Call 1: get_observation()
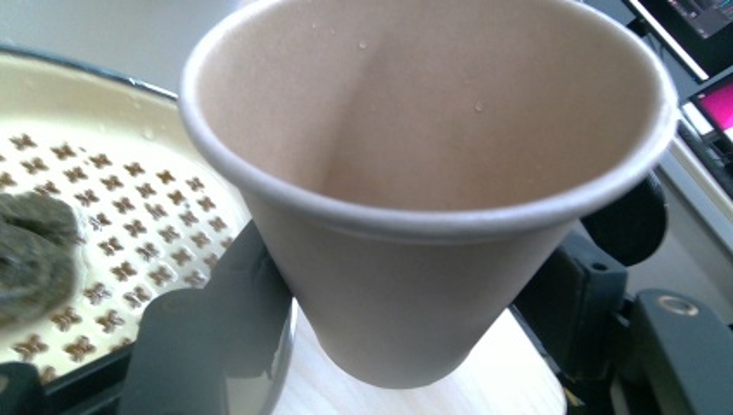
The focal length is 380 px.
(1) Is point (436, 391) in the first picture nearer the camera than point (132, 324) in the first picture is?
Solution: no
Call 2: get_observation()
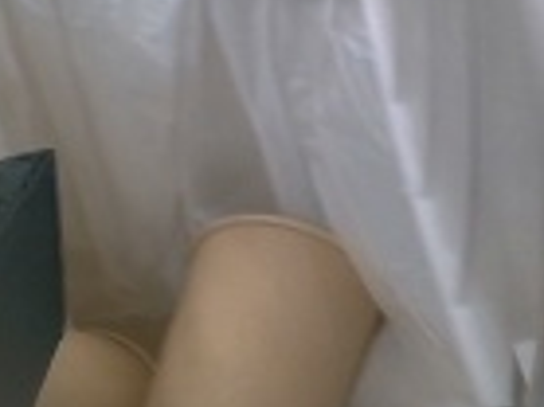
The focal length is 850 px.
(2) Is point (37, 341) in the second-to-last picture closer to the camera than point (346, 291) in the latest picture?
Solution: yes
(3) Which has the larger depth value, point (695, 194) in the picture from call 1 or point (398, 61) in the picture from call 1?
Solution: point (695, 194) in the picture from call 1
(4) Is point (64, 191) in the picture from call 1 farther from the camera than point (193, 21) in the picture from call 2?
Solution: no
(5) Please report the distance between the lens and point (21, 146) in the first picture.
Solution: around 14.4 cm
